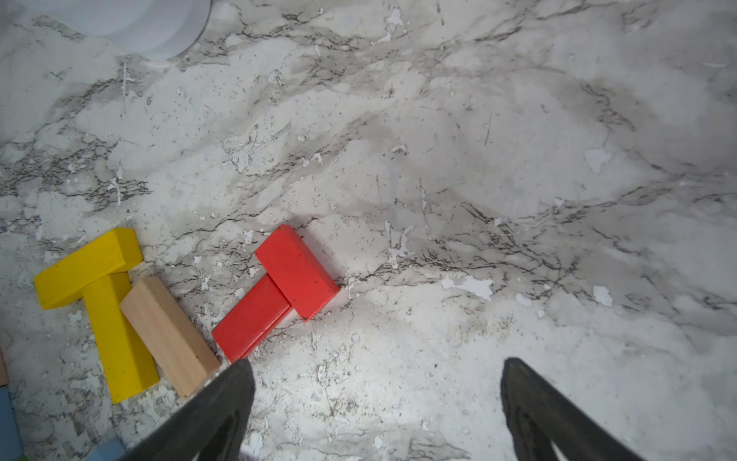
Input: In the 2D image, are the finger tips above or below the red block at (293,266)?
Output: below
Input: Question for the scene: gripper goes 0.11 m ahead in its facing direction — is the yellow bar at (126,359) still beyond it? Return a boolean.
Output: false
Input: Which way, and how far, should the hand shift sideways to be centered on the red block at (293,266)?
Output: 5.5 cm to the left
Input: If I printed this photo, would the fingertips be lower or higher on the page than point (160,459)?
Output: higher
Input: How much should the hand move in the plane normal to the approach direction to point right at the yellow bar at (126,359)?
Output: 19.2 cm to the left, 8.8 cm down
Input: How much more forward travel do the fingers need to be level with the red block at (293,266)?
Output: 8.8 cm
